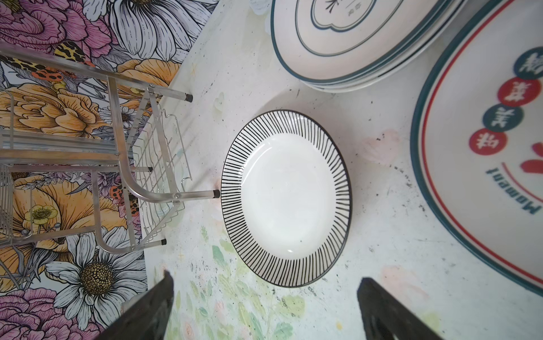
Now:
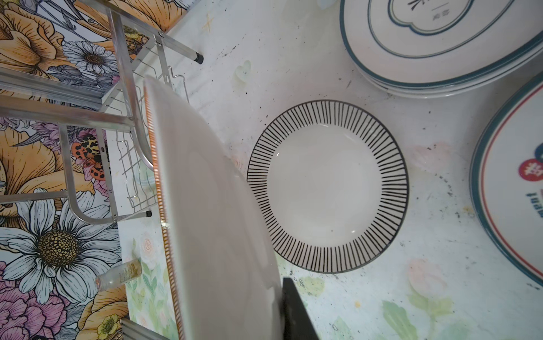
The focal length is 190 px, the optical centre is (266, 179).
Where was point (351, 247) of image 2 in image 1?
[316, 256]
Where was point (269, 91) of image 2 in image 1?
[238, 114]
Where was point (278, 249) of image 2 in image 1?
[250, 265]
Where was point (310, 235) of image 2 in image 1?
[283, 249]
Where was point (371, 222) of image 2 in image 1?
[331, 227]
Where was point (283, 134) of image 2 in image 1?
[247, 150]
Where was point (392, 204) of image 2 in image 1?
[342, 204]
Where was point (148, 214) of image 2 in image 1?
[163, 242]
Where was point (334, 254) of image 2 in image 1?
[302, 266]
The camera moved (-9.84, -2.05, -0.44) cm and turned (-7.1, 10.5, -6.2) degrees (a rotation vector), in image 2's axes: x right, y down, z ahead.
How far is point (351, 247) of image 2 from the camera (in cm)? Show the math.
In image 1: (316, 256)
Lens distortion: small, but non-square pixels can throw off triangulation
Depth by eye ≈ 23.9 cm
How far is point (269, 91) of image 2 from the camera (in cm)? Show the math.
In image 1: (238, 114)
Lens distortion: small
Corrected for the turn = (238, 114) rotated by (7.1, -10.5, 6.2) degrees = (208, 78)
Disparity in x = 208 − 269 = -61 px
Pixels from centre = 208 − 266 = -58 px
Depth = (focal length × move right − pixels from centre × move ahead) / disparity = (190 × (-9.84) − (-58) × (-0.44)) / (-61) = (-1869.6 − 25.52) / (-61) = -1895.12 / (-61) = 31.1 cm
